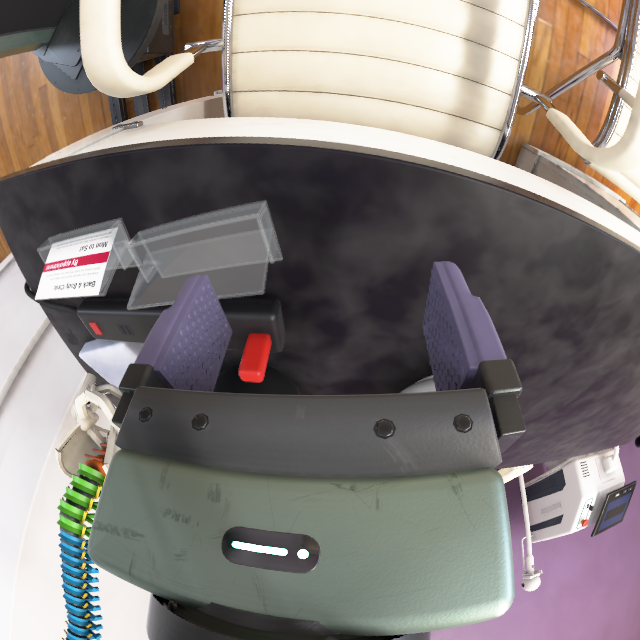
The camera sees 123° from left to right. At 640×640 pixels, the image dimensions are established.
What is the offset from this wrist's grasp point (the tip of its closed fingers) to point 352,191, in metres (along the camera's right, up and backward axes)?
(0.018, 0.062, -0.022)

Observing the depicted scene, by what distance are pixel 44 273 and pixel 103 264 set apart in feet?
0.269

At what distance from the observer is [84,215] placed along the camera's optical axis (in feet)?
0.541

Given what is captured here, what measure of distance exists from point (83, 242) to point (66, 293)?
0.136 ft

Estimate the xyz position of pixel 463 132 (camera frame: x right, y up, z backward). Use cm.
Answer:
(22.4, 29.2, -36.4)

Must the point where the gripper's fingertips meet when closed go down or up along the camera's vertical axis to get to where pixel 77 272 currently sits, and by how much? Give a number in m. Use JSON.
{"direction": "up", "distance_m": 0.025}

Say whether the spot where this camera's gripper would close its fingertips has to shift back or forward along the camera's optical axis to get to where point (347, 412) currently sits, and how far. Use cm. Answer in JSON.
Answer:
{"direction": "back", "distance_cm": 6.7}

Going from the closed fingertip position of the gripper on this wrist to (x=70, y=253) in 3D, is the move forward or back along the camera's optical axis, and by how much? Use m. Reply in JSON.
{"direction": "forward", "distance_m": 0.040}

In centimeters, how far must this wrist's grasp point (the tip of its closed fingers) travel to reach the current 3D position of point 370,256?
6.9

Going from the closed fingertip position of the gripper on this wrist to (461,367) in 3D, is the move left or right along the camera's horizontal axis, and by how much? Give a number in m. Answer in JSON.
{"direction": "right", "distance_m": 0.042}

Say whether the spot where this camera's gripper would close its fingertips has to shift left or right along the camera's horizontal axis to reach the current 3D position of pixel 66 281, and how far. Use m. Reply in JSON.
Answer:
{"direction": "left", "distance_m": 0.187}

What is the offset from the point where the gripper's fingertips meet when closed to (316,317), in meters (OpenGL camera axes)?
(-0.003, -0.007, -0.095)

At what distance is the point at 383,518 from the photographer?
0.046 meters

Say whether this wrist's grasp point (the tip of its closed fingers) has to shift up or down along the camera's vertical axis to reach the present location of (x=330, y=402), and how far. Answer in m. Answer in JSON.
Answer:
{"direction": "down", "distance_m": 0.028}

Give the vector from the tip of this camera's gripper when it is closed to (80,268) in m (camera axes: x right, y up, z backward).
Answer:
(-0.173, 0.028, -0.033)

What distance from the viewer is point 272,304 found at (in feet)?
0.675

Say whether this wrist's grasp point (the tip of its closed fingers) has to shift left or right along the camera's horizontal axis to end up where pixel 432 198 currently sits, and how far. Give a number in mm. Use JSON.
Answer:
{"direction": "right", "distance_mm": 63}

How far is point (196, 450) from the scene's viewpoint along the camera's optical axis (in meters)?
0.060

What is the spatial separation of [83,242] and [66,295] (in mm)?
43

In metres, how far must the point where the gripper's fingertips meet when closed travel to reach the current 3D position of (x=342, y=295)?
0.079
